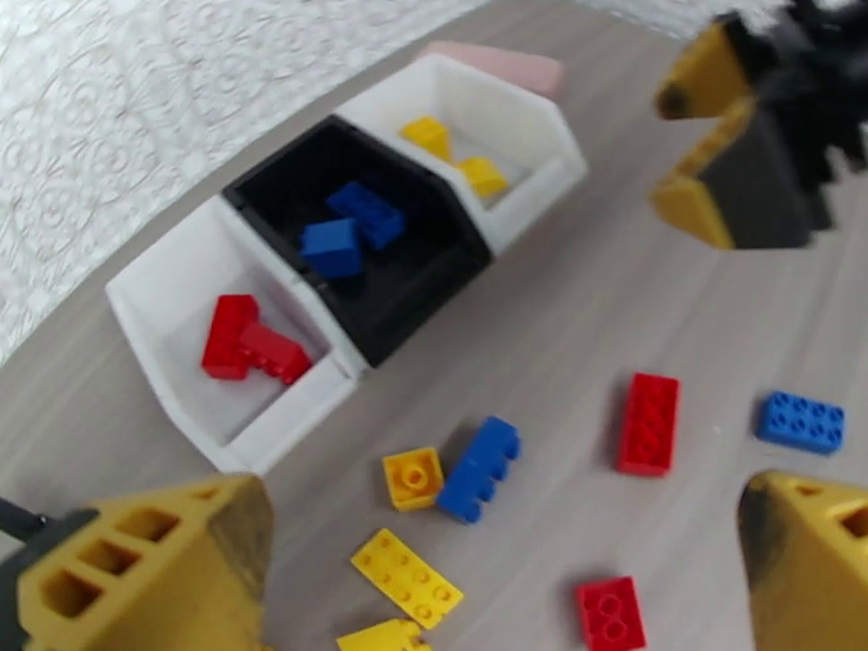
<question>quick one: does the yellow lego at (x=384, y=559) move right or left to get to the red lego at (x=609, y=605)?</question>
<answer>right</answer>
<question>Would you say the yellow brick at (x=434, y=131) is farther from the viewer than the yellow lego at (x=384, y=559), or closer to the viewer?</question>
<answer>farther</answer>
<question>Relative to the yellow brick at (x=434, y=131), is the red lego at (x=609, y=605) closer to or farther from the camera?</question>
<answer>closer</answer>
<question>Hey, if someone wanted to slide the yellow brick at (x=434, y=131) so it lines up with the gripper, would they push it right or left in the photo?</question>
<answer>right</answer>
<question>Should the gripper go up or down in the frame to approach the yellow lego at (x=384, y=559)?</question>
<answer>down</answer>
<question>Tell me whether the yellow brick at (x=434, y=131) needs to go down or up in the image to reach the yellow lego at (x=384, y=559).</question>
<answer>down</answer>
